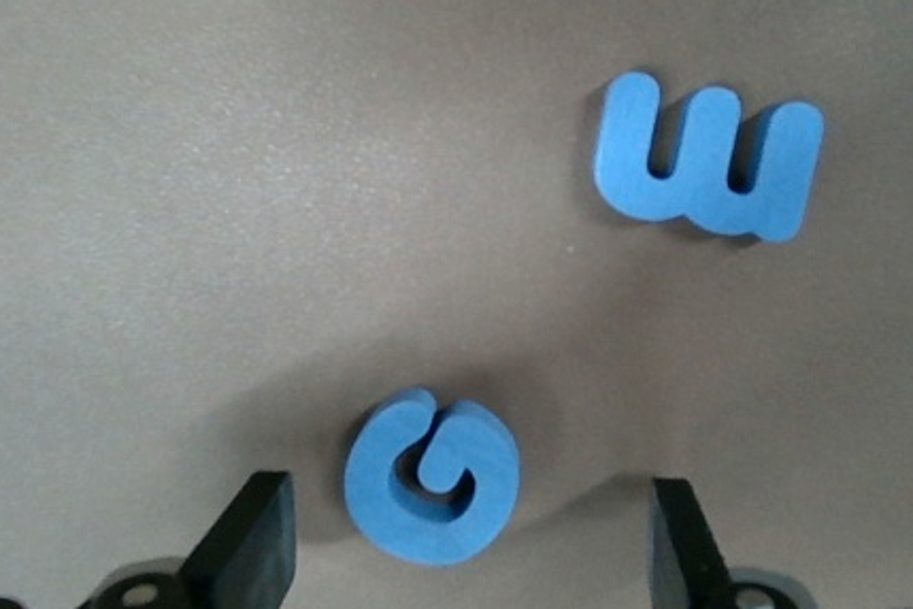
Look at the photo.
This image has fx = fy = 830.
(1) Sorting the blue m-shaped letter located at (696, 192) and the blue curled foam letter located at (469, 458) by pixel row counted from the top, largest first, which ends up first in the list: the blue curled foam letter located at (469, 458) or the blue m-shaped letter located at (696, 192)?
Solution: the blue curled foam letter
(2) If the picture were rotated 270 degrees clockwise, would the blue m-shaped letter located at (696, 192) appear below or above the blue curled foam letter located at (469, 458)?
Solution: above
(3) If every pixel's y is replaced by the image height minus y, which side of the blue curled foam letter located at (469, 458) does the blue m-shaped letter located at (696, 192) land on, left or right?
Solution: right
